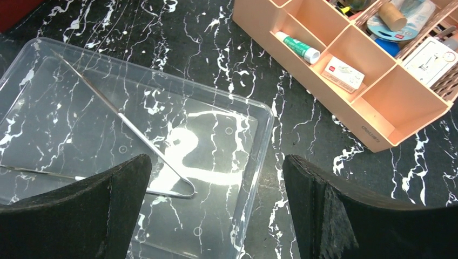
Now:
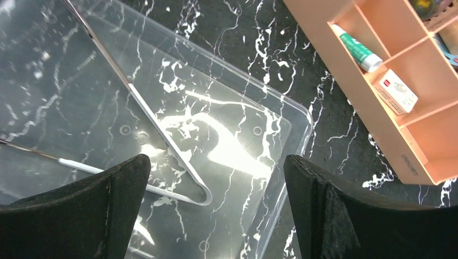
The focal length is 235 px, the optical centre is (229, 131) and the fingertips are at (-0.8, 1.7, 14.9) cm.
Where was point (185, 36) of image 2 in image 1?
[159, 69]
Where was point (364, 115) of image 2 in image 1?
[323, 100]
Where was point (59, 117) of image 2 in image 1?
[73, 148]
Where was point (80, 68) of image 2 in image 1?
[84, 109]
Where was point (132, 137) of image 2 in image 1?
[128, 154]
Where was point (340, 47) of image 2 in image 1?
[285, 48]
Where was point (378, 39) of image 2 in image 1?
[313, 35]
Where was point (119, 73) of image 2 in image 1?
[112, 107]
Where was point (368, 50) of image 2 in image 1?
[306, 46]
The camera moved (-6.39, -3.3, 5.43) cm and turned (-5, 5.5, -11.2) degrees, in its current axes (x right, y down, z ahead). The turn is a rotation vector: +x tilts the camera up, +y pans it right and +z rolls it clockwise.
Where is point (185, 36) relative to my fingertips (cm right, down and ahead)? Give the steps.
Same point in image 1: (159, 69)
Lens distortion: small
Without the rotation = (159, 69) rotated by (5, -5.5, 11.2) degrees = (148, 29)
Shift in x = 148 - 185 = -37 px
Pixels from centre = 148 - 229 = -81 px
Depth = (focal length · move right - pixels from centre · move ahead) / shift = (235 · (-6.39) - (-81) · 5.43) / (-37) = (-1501.65 - (-439.83)) / (-37) = -1061.82 / (-37) = 28.7 cm
Right of the camera = (x - centre x) · depth / focal length = (185 - 229) · 28.7 / 235 = -5.4 cm
Down from the camera = (y - centre y) · depth / focal length = (36 - 131) · 28.7 / 235 = -11.6 cm
From the fingertips = (right, down, depth) - fingertips = (-5.4, -11.6, 28.7) - (-0.8, 1.7, 14.9) = (-4.6, -13.3, 13.8) cm
Between the fingers? no
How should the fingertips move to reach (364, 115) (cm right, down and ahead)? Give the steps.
Same point in image 1: (323, 100)
Lens distortion: small
Without the rotation = (323, 100) rotated by (5, -5.5, 11.2) degrees = (305, 97)
Shift in x = 305 - 364 = -59 px
Pixels from centre = 305 - 229 = 76 px
Depth = (focal length · move right - pixels from centre · move ahead) / shift = (235 · (-6.39) - 76 · 5.43) / (-59) = (-1501.65 - 412.68) / (-59) = -1914.33 / (-59) = 32.4 cm
Right of the camera ≈ 18.8 cm
Down from the camera ≈ -2.3 cm
From the fingertips = (right, down, depth) - fingertips = (18.8, -2.3, 32.4) - (-0.8, 1.7, 14.9) = (19.6, -4.0, 17.5) cm
Between the fingers? no
